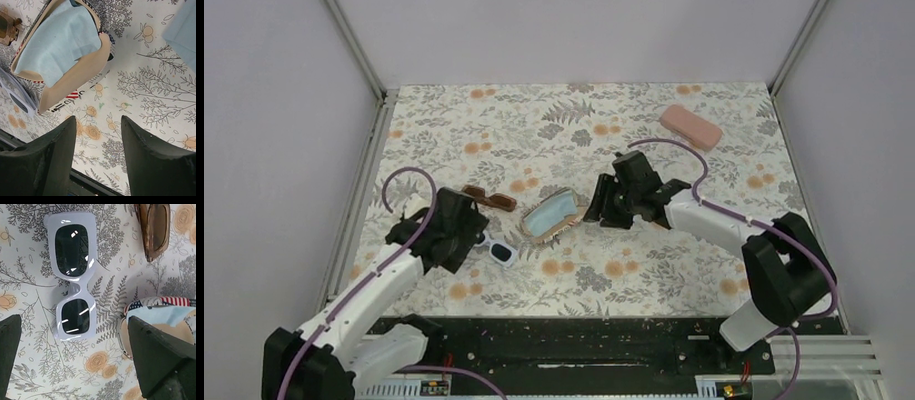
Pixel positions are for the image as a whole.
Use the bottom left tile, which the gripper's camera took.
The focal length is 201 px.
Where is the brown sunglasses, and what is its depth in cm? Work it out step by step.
Position in the image: (153, 215)
Endpoints: (136, 215), (170, 213)
Span in the image = √((170 − 136)² + (215 − 213)²) = 34 px
True span ≈ 3.7 cm
Distance from the camera = focal length × true span ÷ span in the image = 201 × 3.7 ÷ 34 = 21.9 cm
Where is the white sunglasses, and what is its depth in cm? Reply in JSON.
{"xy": [71, 274], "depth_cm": 19.9}
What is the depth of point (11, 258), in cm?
19.5
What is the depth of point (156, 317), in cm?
30.1
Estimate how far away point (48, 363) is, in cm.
27.0
